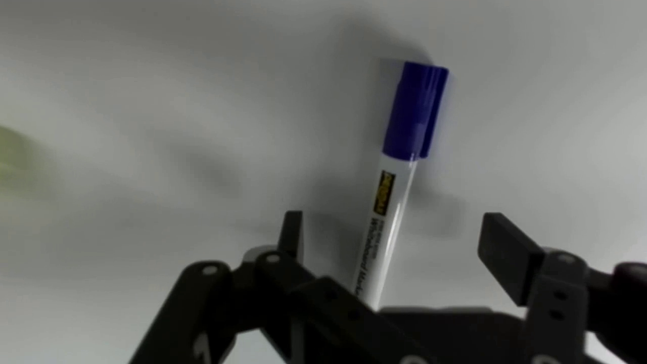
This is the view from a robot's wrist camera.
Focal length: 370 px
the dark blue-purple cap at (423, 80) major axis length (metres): 0.037
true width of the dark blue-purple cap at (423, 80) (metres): 0.019
